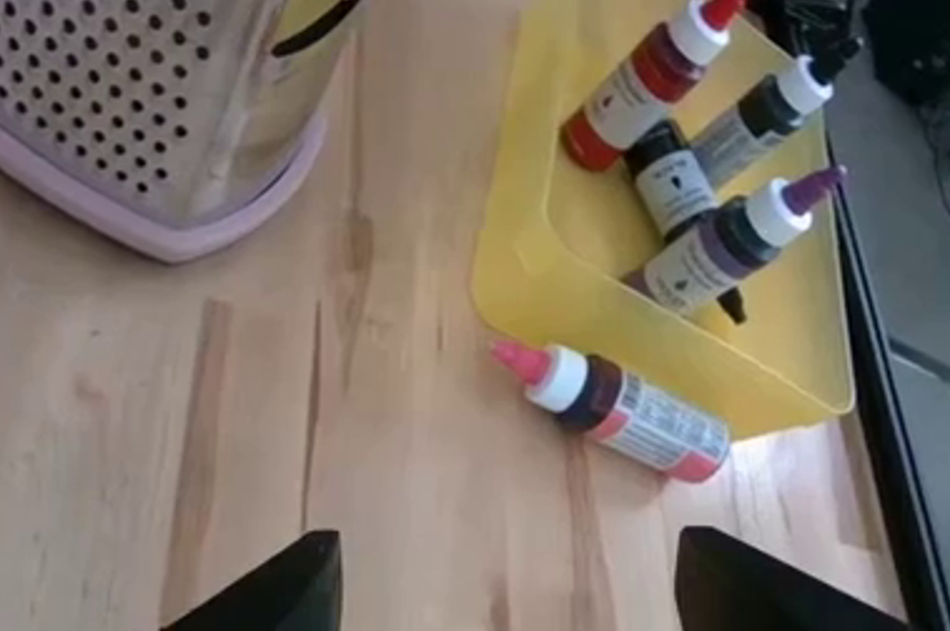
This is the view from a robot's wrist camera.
Prompt: how much sideways and how much vertical for the gripper to target the grater near (136, 93)
Roughly is fine. Say it as you would aloud.
Response: Left by four inches, up by three inches.

Prompt: if the hand moves 9 inches straight ahead, does it still fall short of the grater near (136, 93)
Answer yes or no.
Response: No.

